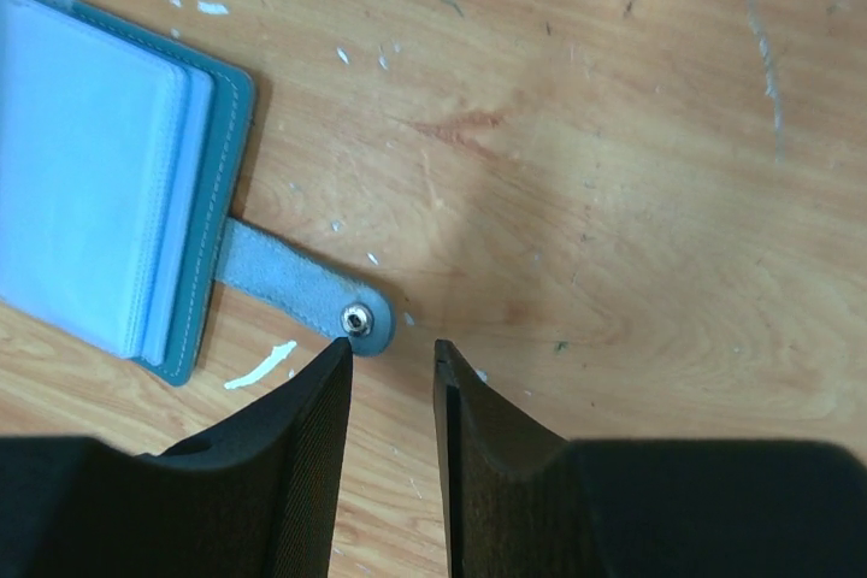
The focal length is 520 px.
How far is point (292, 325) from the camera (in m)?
0.164
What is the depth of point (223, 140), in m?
0.139
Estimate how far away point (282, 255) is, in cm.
15.4
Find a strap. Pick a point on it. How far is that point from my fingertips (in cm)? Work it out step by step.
Where the fingertips would meet: pixel (393, 354), depth: about 14.9 cm
Strap: pixel (328, 300), depth: about 15.5 cm
Ahead = object depth - fingertip depth = 15.5 - 14.9 = 0.6 cm
Right of the fingertips: about -2.0 cm
Down from the fingertips: about -1.5 cm
Distance = sqrt(ahead^2 + right^2 + down^2) = sqrt(0.6^2 + (-2.0)^2 + (-1.5)^2) = 2.6 cm
